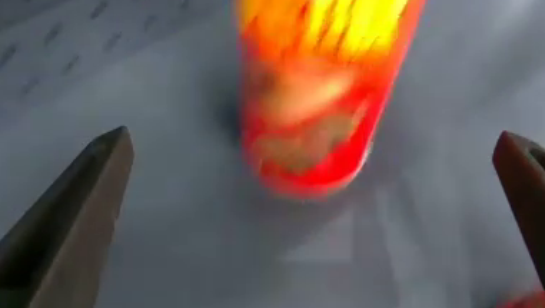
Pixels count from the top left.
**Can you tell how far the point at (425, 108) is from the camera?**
~26.3 cm.

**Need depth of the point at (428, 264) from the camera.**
~21.7 cm.

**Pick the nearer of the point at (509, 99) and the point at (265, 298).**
The point at (265, 298).

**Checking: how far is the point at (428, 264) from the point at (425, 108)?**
~9.1 cm.

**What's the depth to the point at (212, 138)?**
~25.5 cm.

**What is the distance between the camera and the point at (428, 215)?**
~22.9 cm.

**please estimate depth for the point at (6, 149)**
~25.4 cm.

